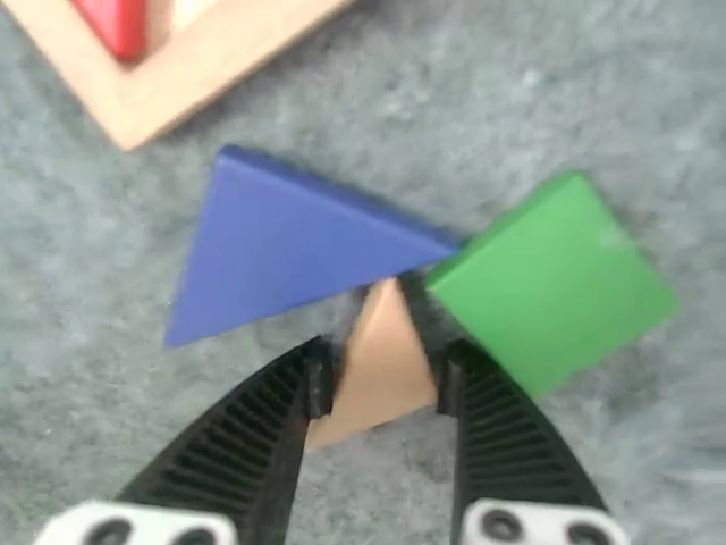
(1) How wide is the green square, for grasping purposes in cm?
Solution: 3.7 centimetres
